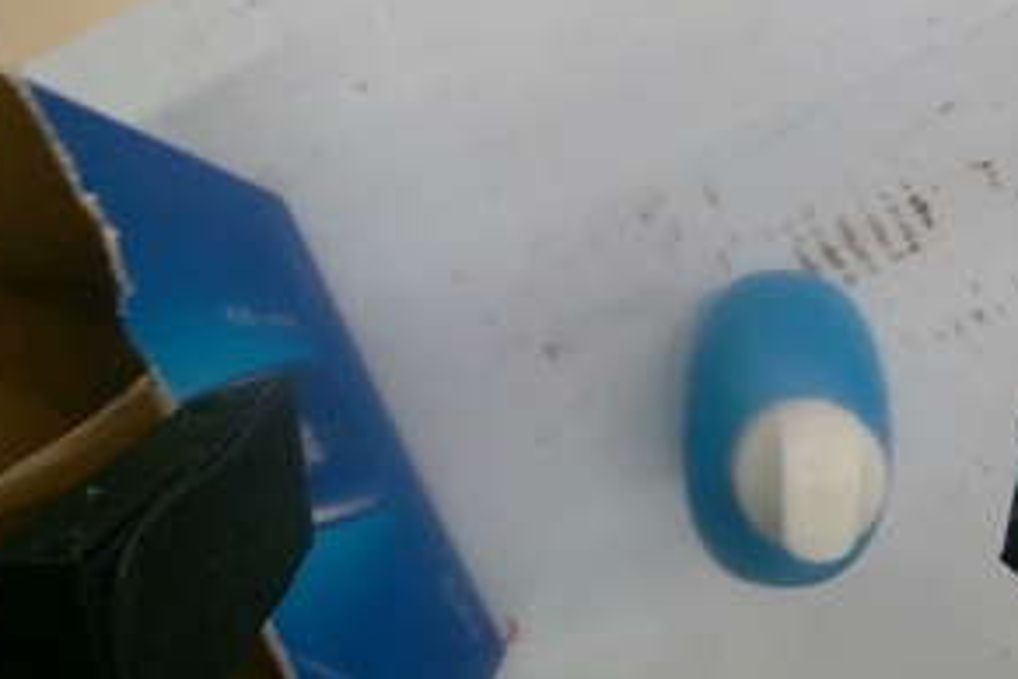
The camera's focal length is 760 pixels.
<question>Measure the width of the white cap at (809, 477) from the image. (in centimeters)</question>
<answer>3.2 centimeters</answer>
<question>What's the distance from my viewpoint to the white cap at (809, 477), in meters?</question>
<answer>0.159 meters</answer>
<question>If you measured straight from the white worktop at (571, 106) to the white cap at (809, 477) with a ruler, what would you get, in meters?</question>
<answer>0.248 meters</answer>
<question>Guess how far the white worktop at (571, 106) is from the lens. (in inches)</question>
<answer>14.0 inches</answer>
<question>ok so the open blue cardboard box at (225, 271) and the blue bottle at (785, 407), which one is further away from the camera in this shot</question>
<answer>The open blue cardboard box</answer>
